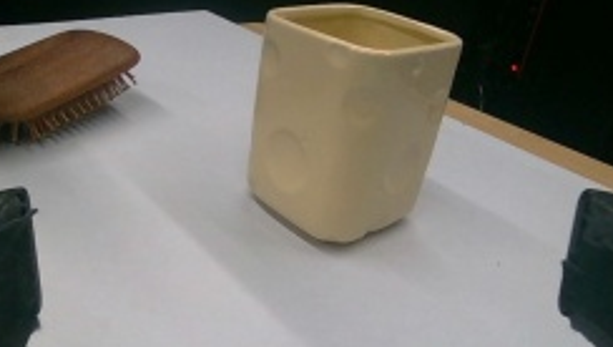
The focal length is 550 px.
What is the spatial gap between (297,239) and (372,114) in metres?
0.09

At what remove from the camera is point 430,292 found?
0.28m

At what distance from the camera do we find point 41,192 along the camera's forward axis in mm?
300

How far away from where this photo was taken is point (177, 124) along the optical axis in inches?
15.90

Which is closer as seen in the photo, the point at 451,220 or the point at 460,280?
the point at 460,280

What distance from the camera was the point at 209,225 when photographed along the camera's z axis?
0.30m

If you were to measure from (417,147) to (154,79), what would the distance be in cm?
27.8

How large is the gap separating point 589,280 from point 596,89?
5.476 feet

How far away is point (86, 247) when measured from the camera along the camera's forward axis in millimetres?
265

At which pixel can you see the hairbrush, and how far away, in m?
(46, 73), 0.349 m

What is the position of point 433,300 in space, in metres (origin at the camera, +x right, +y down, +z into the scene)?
(0.061, 0.062, 0.274)

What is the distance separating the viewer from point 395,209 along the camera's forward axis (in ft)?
1.01

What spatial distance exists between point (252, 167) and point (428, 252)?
0.11 m

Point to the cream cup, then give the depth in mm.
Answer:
[347,114], 255 mm

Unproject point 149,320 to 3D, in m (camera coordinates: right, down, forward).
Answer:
(-0.068, 0.063, 0.230)

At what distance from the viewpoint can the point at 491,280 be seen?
0.30 metres

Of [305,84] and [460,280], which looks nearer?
[305,84]

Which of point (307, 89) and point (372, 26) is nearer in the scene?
point (307, 89)

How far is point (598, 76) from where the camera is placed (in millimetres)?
1557
